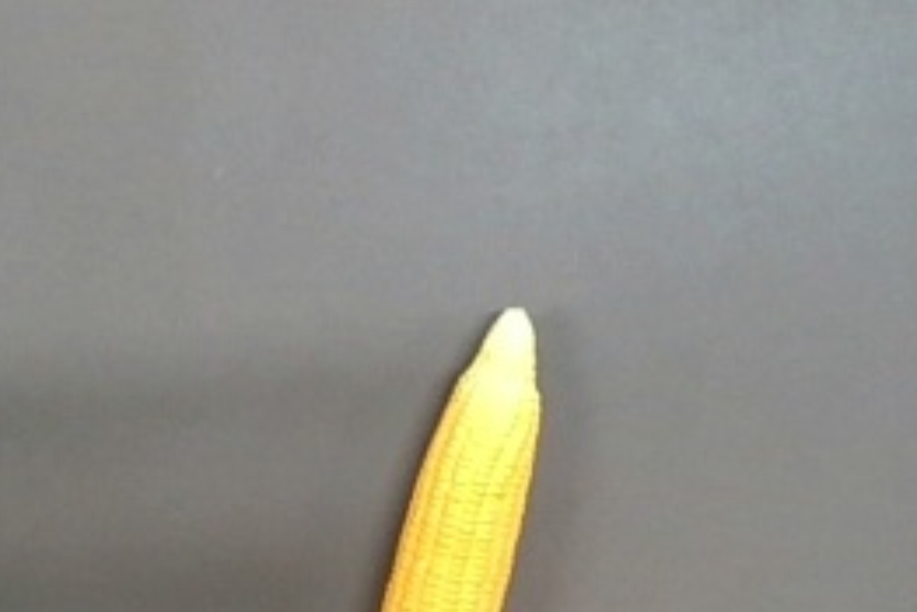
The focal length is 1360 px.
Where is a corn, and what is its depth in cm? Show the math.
Pixel: (453, 550)
Edge pixels: (400, 534), (515, 563)
Apparent size = sqrt((515 - 400)^2 + (563 - 534)^2) = 119 px
True size ≈ 4.9 cm
Depth = focal length * true size / apparent size = 1360 * 4.9 / 119 = 56.0 cm
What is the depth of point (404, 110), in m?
0.57
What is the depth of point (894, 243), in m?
0.56
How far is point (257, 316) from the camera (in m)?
0.59
